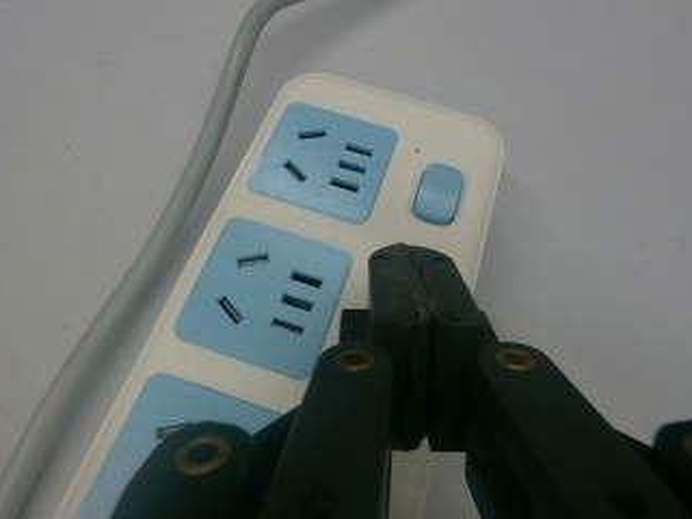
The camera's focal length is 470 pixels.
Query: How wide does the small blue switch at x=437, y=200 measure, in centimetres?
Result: 1.1
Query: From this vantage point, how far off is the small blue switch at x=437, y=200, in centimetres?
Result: 12.6
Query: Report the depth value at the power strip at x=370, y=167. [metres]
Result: 0.131
